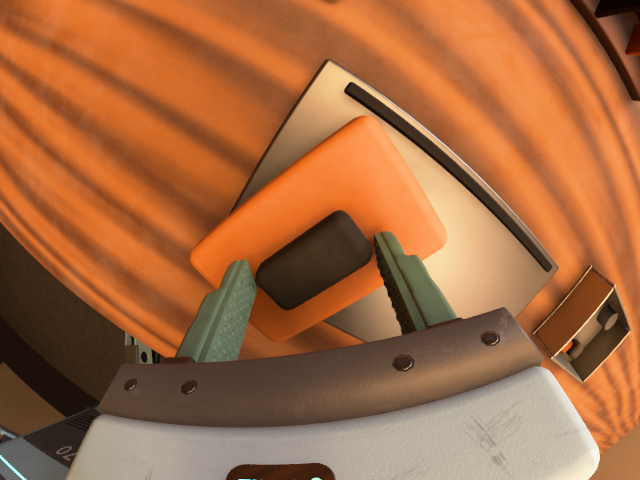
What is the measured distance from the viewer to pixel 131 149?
0.18 metres

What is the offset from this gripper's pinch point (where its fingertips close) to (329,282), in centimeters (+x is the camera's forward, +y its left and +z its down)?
(-0.8, -0.9, 0.9)

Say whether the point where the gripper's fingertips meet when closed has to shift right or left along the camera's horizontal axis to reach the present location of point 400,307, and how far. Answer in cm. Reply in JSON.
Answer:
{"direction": "right", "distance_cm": 3.2}

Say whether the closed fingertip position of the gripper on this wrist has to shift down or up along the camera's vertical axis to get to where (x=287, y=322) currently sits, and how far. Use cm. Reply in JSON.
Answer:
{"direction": "down", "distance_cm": 4.2}

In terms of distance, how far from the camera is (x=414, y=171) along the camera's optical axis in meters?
0.17

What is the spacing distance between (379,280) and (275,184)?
0.08 metres

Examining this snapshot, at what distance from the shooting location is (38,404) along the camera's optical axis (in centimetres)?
218.4

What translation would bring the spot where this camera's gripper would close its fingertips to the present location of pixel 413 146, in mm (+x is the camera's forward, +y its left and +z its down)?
(13, -62, -70)

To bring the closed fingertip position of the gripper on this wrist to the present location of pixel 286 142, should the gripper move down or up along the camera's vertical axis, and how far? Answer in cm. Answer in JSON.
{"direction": "up", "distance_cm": 7.1}

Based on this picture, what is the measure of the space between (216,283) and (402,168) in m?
0.13

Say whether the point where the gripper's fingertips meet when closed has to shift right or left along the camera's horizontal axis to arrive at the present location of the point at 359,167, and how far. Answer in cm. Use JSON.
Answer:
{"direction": "right", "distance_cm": 2.4}

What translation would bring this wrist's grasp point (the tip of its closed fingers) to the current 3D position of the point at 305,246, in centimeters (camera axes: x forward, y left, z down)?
(-1.5, 0.3, -0.9)

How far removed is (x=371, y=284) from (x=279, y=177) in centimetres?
8.1

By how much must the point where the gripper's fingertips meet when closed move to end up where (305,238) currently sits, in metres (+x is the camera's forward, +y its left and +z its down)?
(-0.013, 0.003, -0.013)

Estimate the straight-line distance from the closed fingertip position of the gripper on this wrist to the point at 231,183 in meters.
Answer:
0.09

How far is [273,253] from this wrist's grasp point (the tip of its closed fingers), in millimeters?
24

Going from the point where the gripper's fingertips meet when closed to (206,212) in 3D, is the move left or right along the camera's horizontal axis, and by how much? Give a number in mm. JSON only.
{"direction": "left", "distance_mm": 79}

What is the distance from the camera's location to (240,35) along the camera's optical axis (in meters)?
0.15

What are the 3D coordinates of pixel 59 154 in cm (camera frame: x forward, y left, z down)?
(17.7, 23.7, -7.8)

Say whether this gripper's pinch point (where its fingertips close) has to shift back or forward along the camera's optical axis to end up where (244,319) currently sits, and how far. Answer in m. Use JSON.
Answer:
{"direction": "back", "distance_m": 0.024}
